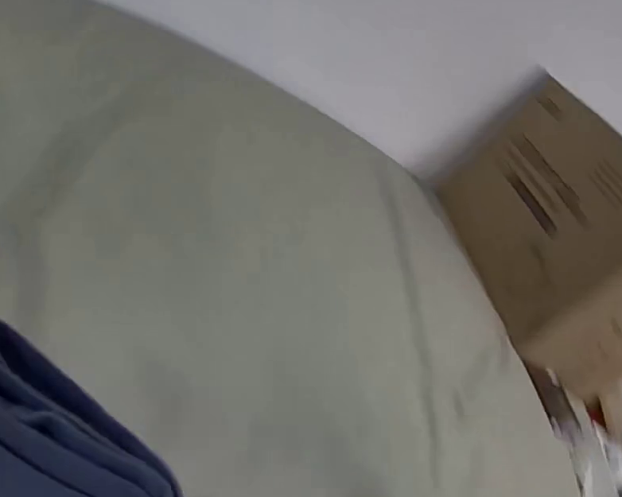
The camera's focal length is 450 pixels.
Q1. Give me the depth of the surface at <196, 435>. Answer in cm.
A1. 28.7 cm

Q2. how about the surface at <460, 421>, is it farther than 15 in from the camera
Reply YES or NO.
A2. YES

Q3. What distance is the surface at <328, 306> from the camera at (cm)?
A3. 51.0 cm

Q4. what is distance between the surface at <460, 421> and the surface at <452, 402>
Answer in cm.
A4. 2.6 cm

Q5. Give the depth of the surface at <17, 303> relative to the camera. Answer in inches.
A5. 10.2 in

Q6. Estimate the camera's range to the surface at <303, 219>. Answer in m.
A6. 0.619 m

